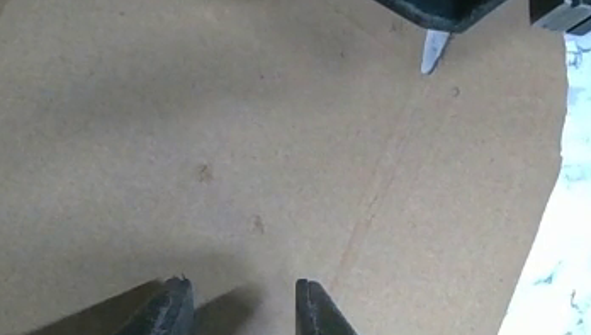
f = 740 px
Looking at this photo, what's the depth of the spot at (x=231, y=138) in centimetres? 15.5 cm
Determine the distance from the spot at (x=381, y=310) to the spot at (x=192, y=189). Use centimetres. 5.6 cm
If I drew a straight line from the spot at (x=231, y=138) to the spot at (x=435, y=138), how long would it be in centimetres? 5.4 cm
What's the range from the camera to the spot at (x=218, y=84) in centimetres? 15.3 cm
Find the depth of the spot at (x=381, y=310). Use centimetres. 17.5 cm
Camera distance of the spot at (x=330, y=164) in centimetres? 16.7 cm
